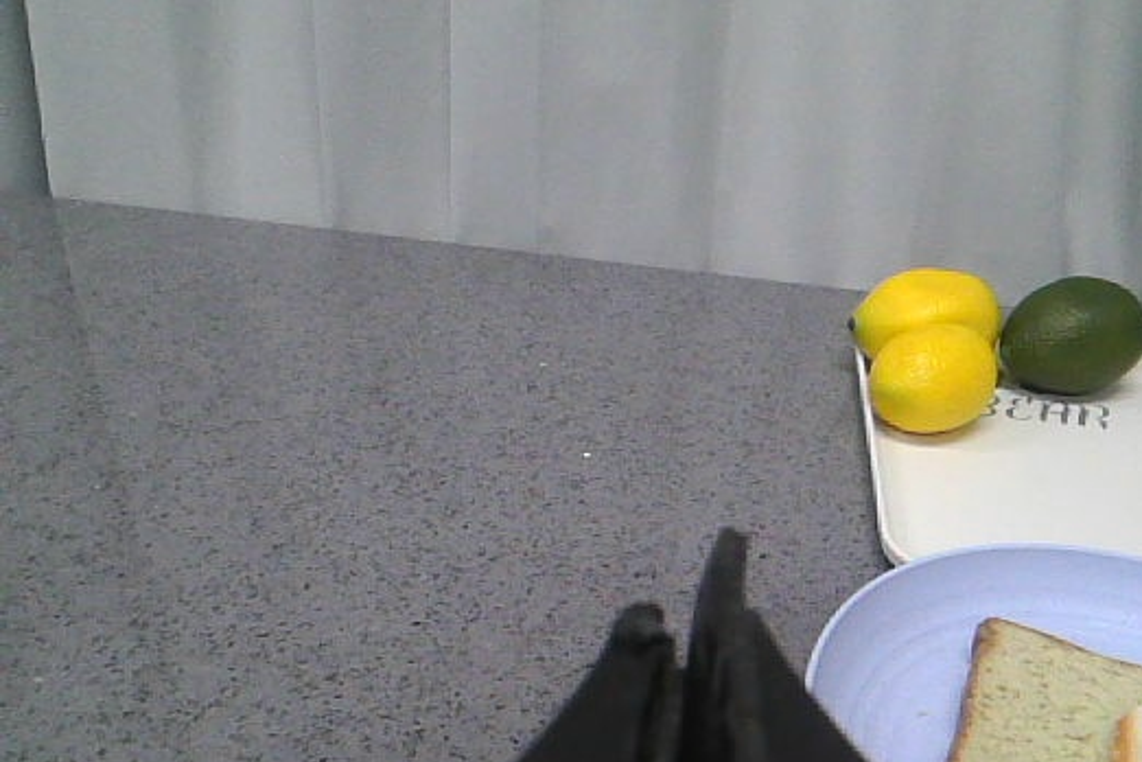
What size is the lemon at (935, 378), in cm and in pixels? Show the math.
True span ≈ 6.6 cm
Opposite edges: (869, 378), (996, 378)
Span in pixels = 996 − 869 = 127 px
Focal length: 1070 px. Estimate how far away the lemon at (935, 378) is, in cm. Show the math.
Depth = focal length × true span ÷ span in pixels = 1070 × 6.6 ÷ 127 = 55.6 cm
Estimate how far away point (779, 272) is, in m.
0.769
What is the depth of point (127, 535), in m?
0.435
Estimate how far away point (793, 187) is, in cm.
73.9
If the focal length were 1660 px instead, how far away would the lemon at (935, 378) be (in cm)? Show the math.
Depth = focal length × true span ÷ span in pixels = 1660 × 6.6 ÷ 127 = 86.3 cm
